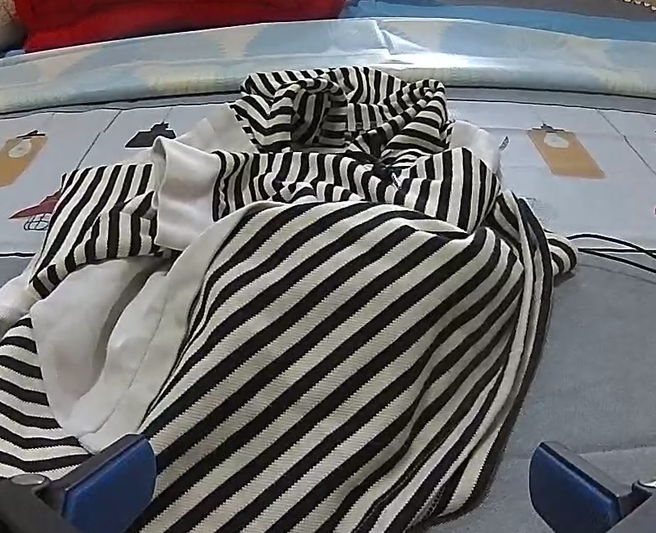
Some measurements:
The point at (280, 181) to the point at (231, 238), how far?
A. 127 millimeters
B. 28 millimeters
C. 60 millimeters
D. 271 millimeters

A

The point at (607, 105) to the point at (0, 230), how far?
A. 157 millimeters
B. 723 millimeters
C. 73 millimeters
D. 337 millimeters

B

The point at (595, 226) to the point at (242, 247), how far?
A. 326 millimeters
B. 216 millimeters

A

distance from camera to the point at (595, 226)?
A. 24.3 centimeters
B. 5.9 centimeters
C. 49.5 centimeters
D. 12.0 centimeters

C

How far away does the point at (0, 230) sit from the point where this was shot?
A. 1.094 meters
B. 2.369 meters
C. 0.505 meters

C

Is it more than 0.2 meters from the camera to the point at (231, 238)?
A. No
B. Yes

B

